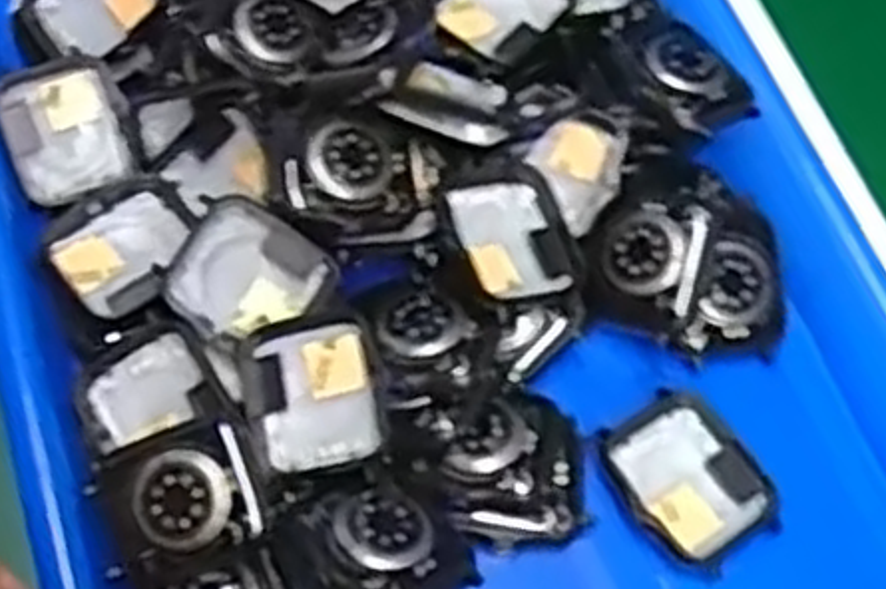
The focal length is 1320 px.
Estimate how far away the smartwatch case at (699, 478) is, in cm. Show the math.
Edges: (636, 412), (731, 549)
True span ~ 4.6 cm
Span in pixels = sqrt((731 - 636)**2 + (549 - 412)**2) = 167 px
Distance from the camera = focal length * true span / span in pixels = 1320 * 4.6 / 167 = 36.4 cm
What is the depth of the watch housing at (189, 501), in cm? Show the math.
Edges: (108, 529), (253, 474)
True span ~ 4.0 cm
Span in pixels = sqrt((253 - 108)**2 + (529 - 474)**2) = 155 px
Distance from the camera = focal length * true span / span in pixels = 1320 * 4.0 / 155 = 34.1 cm
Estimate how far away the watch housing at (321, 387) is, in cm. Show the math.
Edges: (297, 320), (324, 471)
True span ~ 4.1 cm
Span in pixels = sqrt((324 - 297)**2 + (471 - 320)**2) = 153 px
Distance from the camera = focal length * true span / span in pixels = 1320 * 4.1 / 153 = 35.4 cm
